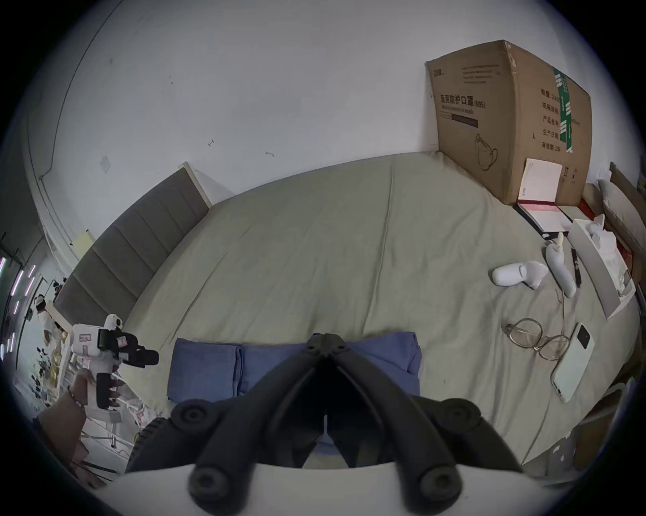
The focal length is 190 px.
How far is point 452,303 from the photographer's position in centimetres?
26.9

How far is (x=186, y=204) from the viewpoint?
0.979m

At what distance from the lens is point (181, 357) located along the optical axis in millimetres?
324

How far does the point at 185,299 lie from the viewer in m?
0.485

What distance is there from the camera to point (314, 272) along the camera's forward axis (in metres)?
0.413

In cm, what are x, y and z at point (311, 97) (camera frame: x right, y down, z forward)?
(-5.7, -79.7, 72.3)

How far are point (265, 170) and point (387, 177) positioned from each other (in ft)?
2.358

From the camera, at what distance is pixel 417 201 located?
19.74 inches

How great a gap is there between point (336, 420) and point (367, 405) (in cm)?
4.1

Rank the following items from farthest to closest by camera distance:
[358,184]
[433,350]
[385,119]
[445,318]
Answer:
[385,119]
[358,184]
[445,318]
[433,350]

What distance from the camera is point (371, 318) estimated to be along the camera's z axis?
300 millimetres

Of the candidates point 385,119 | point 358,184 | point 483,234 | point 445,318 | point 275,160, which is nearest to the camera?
point 445,318

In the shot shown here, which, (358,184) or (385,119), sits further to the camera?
(385,119)

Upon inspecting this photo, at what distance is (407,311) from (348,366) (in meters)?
0.251

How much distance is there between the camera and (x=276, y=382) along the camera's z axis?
0.064 m

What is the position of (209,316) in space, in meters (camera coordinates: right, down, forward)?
(-0.280, 0.144, 0.404)

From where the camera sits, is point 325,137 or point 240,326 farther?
point 325,137

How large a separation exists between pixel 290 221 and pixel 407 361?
525 mm

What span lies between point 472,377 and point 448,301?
13.4cm

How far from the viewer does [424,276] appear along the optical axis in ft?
1.065

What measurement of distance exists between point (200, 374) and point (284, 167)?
104.5 cm

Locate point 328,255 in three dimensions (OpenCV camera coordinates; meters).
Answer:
(0.014, -0.006, 0.439)

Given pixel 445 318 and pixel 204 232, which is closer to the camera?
pixel 445 318
